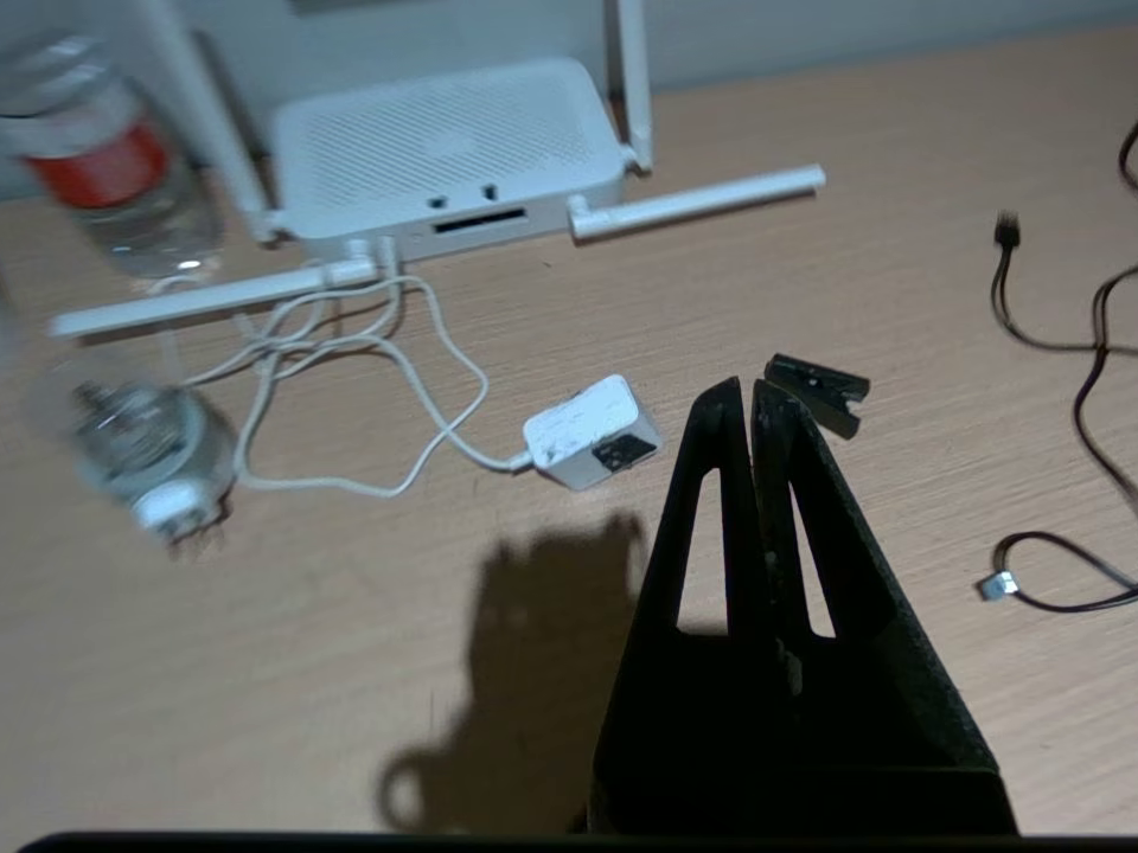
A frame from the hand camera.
**What's the actual width across the scuffed white cube-shaped power adapter at (592, 436)? [m] Number only.**
0.060

**what depth is the antenna at (229, 149) at
[m] Number only.**
0.421

**What's the camera depth reading for the scuffed white cube-shaped power adapter at (592, 436)? [m] Number only.**
0.378

